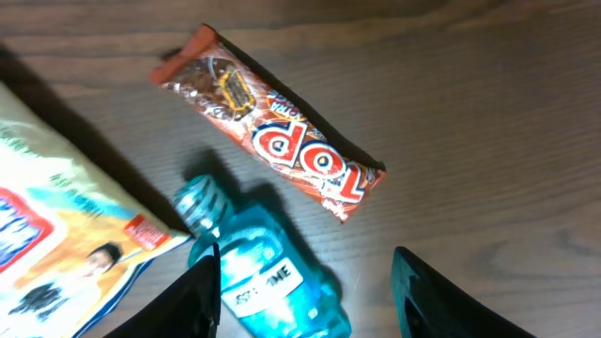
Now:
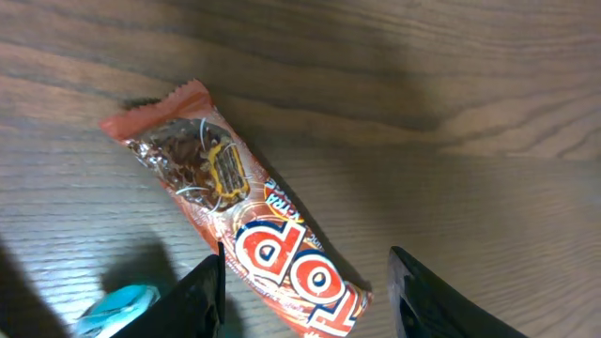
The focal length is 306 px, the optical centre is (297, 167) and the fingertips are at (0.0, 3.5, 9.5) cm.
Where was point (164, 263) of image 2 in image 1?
[216, 161]
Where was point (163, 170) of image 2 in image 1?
[192, 99]
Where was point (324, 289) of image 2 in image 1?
[328, 168]
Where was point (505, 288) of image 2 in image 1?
[548, 158]
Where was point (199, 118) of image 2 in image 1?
[208, 56]
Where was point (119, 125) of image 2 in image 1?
[159, 74]
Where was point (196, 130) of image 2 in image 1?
[207, 67]
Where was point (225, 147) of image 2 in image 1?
[232, 74]
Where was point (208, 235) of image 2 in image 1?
[234, 139]
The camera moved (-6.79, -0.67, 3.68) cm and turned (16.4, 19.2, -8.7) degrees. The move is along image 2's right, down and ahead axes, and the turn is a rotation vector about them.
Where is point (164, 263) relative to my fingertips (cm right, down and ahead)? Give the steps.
Match in image 1: (216, 161)
Lens distortion: small
Corrected for the turn = (216, 161) rotated by (-16.4, -19.2, 8.7) degrees = (80, 234)
Parallax in x = 80 - 164 = -84 px
Pixels from centre = 80 - 297 = -217 px
Depth = (focal length × move right - pixels from centre × move ahead) / parallax = (306 × (-6.79) - (-217) × 3.68) / (-84) = (-2077.74 - (-798.56)) / (-84) = -1279.18 / (-84) = 15.2 cm
Right of the camera = (x - centre x) × depth / focal length = (164 - 297) × 15.2 / 306 = -6.6 cm
Down from the camera = (y - centre y) × depth / focal length = (263 - 167) × 15.2 / 306 = 4.8 cm
Offset = (right, down, depth) - fingertips = (-6.6, 4.8, 15.2) - (0.0, 3.5, 9.5) = (-6.6, 1.3, 5.7) cm
Between the fingers? no
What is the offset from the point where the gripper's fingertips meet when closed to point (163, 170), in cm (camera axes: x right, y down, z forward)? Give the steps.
Match in image 1: (192, 99)
Lens distortion: small
Corrected for the turn = (192, 99) rotated by (-16.4, -19.2, 8.7) degrees = (70, 158)
Parallax in x = 70 - 163 = -93 px
Pixels from centre = 70 - 297 = -227 px
Depth = (focal length × move right - pixels from centre × move ahead) / parallax = (306 × (-6.79) - (-227) × 3.68) / (-93) = (-2077.74 - (-835.36)) / (-93) = -1242.38 / (-93) = 13.4 cm
Right of the camera = (x - centre x) × depth / focal length = (163 - 297) × 13.4 / 306 = -5.9 cm
Down from the camera = (y - centre y) × depth / focal length = (170 - 167) × 13.4 / 306 = 0.1 cm
Offset = (right, down, depth) - fingertips = (-5.9, 0.1, 13.4) - (0.0, 3.5, 9.5) = (-5.9, -3.4, 3.9) cm
Between the fingers? no
